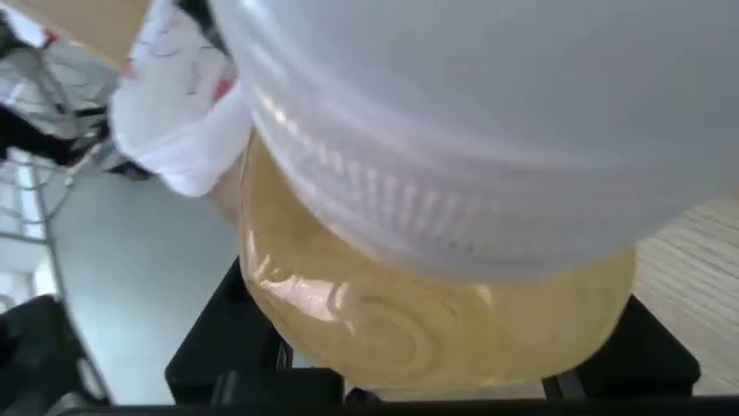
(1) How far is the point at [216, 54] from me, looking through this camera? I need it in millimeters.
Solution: 504 millimeters.
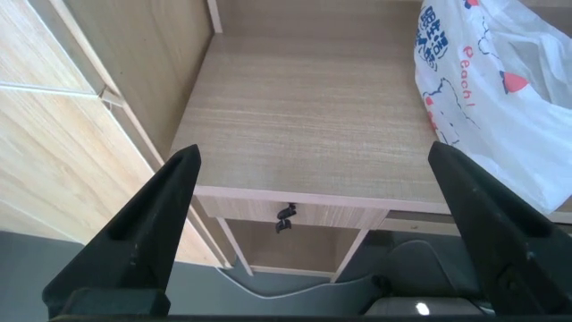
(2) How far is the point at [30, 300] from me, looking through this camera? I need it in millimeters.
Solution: 933 millimeters.
